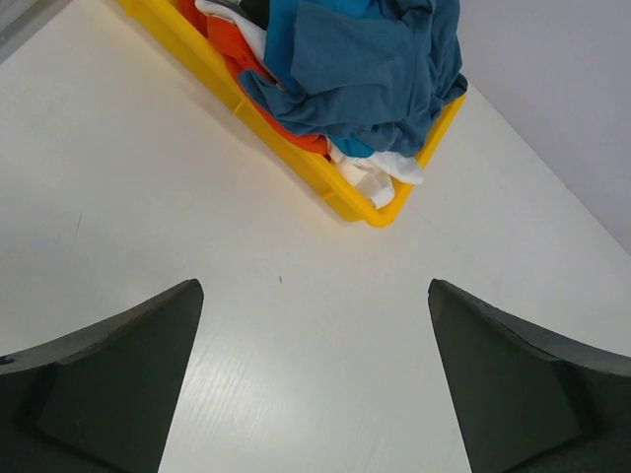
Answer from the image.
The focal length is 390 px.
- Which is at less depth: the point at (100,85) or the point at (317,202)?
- Of the point at (100,85) and the point at (317,202), the camera is closer to the point at (100,85).
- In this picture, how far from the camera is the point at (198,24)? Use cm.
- The distance between the lens and the point at (198,24) is 34.5cm.
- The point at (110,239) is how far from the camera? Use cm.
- The distance between the camera and the point at (110,239) comes out to 32.8cm.
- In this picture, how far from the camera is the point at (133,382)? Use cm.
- Relative to the camera, the point at (133,382) sits at a depth of 9.7cm.
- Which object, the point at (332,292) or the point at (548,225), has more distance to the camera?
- Between the point at (332,292) and the point at (548,225), the greater distance from the camera belongs to the point at (548,225).
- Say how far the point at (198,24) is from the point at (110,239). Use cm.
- The point at (110,239) lies at a distance from the point at (198,24) of about 20.6cm.
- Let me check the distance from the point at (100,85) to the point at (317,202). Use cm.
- The actual distance between the point at (100,85) and the point at (317,202) is close to 23.3cm.
